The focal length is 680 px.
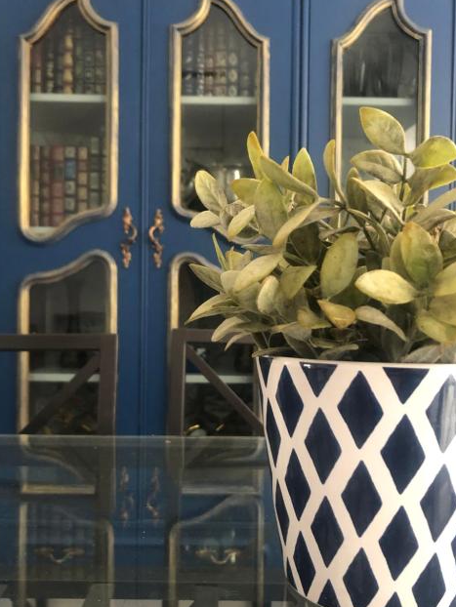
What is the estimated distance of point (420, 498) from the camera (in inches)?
14.4

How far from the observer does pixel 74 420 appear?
177 centimetres

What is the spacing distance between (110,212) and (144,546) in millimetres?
1345

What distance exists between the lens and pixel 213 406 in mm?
1763

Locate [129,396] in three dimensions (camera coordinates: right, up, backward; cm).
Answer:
(-26, -25, -178)

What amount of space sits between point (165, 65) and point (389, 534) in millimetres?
1627

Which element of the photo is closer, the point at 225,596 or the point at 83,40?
the point at 225,596

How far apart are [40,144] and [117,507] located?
1.39 metres

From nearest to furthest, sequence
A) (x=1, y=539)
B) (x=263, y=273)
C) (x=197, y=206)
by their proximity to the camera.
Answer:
(x=263, y=273)
(x=1, y=539)
(x=197, y=206)

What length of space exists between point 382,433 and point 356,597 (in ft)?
0.32

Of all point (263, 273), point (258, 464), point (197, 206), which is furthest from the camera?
point (197, 206)

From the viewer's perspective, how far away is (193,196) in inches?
71.4

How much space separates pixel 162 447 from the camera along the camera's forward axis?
89 centimetres

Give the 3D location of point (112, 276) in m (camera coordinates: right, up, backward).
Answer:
(-0.30, 0.07, -1.78)

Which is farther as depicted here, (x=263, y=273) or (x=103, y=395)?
(x=103, y=395)

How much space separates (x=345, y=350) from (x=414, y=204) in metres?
0.09

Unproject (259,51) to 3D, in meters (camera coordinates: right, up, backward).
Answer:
(0.08, 0.66, -1.80)

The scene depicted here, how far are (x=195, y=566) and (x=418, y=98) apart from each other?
5.34ft

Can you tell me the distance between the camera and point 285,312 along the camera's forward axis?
385mm

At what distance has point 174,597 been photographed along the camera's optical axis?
43 centimetres

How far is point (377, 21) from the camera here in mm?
1811

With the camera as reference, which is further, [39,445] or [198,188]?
[39,445]

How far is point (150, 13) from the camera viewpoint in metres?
1.77
